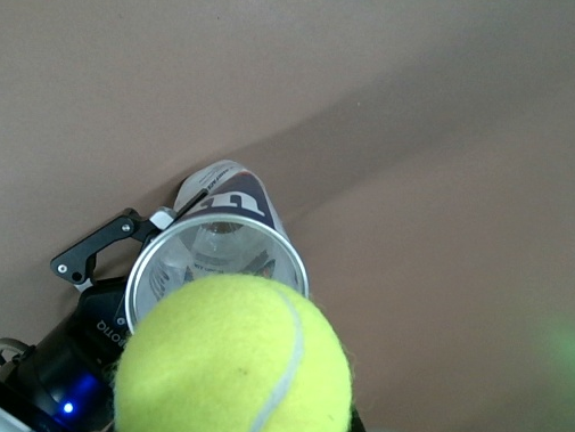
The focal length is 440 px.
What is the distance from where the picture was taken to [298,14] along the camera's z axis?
351 millimetres

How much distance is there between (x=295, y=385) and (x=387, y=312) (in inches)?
14.71

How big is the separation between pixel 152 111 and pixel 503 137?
1.046ft

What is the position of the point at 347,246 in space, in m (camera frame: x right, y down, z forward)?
(0.057, 0.030, 0.423)

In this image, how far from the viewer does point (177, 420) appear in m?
0.097

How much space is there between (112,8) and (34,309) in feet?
0.841

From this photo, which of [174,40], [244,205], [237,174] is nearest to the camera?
[244,205]

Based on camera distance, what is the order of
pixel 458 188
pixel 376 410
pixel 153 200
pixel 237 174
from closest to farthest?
1. pixel 237 174
2. pixel 153 200
3. pixel 458 188
4. pixel 376 410

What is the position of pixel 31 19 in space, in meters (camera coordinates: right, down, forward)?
(-0.182, -0.139, 0.312)

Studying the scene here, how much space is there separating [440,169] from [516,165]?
8.1 centimetres

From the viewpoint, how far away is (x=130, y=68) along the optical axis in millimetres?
336

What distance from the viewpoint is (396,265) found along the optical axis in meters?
0.441

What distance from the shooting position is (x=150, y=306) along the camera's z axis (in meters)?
0.174

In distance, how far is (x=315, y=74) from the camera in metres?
0.368

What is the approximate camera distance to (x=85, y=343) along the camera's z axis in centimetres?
30.3

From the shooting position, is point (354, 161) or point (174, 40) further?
point (354, 161)

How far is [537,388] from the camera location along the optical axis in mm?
540

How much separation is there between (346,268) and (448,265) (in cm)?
11.0

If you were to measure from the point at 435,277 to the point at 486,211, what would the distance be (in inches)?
3.25

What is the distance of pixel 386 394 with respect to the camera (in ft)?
1.609

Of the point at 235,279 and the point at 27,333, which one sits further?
the point at 27,333

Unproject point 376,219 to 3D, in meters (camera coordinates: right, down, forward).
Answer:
(0.084, 0.004, 0.420)

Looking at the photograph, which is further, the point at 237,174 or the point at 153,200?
the point at 153,200
